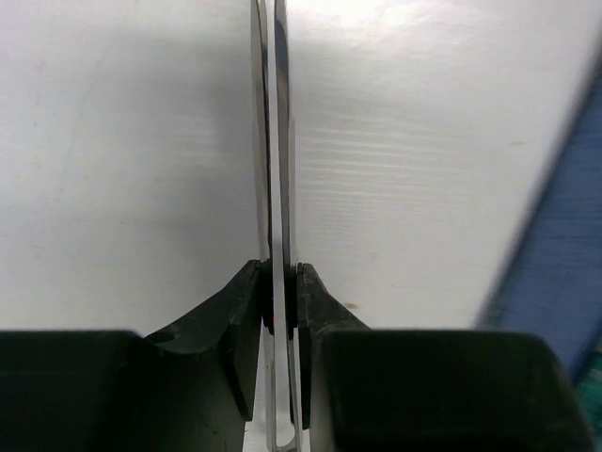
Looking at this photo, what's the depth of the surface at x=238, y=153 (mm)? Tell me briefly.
Its depth is about 142 millimeters.
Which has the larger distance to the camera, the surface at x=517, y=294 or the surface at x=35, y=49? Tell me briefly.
The surface at x=517, y=294 is deeper.
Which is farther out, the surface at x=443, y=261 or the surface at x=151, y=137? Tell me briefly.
Probably the surface at x=443, y=261.
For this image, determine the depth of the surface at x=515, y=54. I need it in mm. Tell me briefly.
Looks like 131 millimeters.
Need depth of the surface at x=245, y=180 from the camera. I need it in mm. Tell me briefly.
Roughly 147 millimeters.
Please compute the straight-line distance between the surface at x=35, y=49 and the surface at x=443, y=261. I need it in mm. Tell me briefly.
Around 179 millimeters.
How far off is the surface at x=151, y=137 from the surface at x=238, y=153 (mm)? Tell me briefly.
About 33 millimeters apart.
